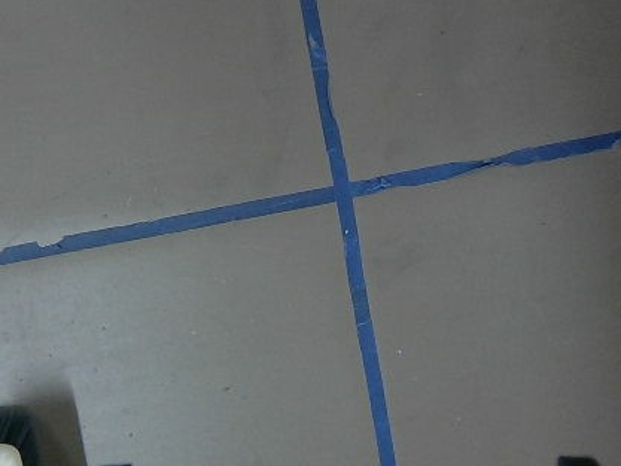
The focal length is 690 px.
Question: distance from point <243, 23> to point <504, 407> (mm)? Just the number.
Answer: 296

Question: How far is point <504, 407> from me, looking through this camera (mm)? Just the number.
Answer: 457

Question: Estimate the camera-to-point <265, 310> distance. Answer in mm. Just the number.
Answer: 438

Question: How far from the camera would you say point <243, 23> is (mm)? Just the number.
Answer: 417

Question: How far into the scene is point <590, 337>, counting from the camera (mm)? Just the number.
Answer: 457

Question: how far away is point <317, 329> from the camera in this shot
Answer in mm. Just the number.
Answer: 442

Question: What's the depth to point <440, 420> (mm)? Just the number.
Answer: 455

